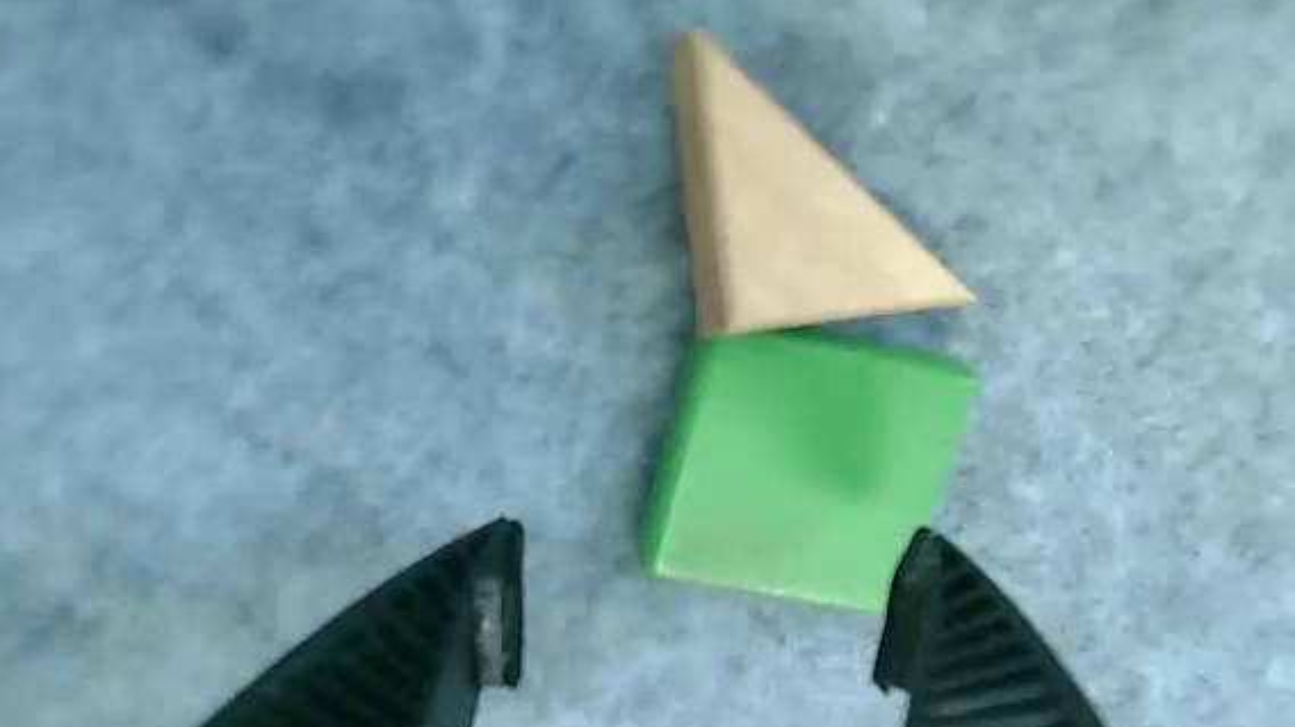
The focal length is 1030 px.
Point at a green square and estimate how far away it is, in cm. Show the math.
Location: (810, 450)
Edge pixels: (668, 440), (939, 490)
Size in the image = sqrt((939 - 668)^2 + (490 - 440)^2) = 276 px
Actual size ≈ 3.5 cm
Depth = focal length * actual size / size in the image = 1030 * 3.5 / 276 = 13.1 cm
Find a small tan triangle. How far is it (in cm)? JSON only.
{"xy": [796, 247], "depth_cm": 12.1}
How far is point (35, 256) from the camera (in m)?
0.12
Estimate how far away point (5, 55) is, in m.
0.12
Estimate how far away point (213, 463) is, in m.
0.13
